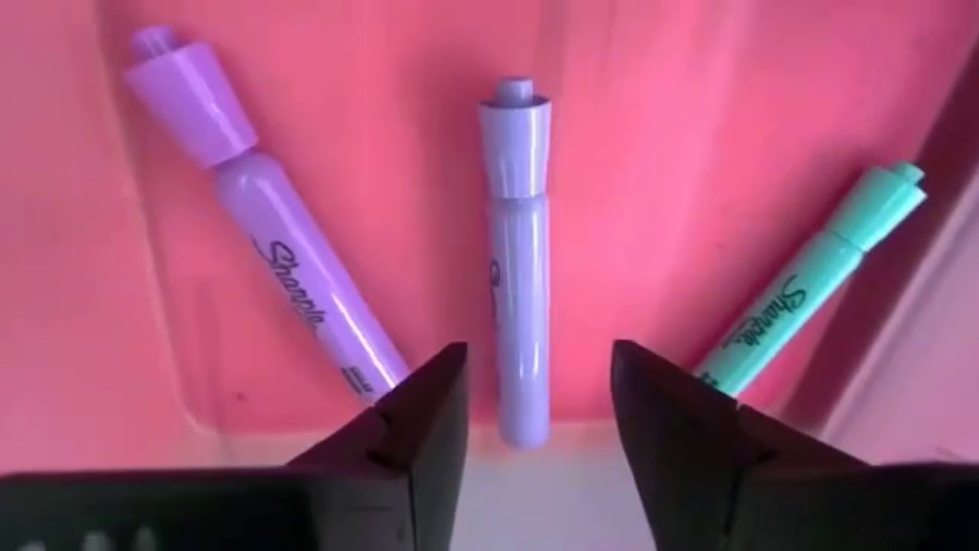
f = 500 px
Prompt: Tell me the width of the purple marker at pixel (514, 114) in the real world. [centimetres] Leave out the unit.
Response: 1.7

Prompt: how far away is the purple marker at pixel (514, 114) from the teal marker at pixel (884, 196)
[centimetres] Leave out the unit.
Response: 12.0

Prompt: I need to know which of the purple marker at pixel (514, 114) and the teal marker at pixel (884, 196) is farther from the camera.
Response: teal marker

